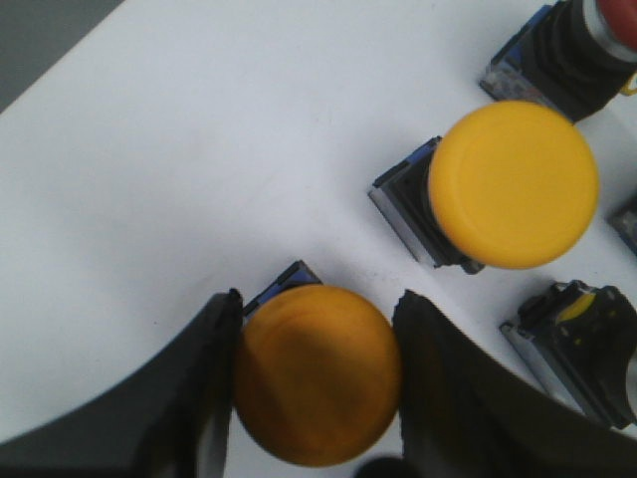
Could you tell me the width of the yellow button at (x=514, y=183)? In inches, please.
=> Probably around 1.5 inches.
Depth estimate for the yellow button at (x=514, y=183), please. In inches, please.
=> The yellow button at (x=514, y=183) sits about 4.3 inches away.
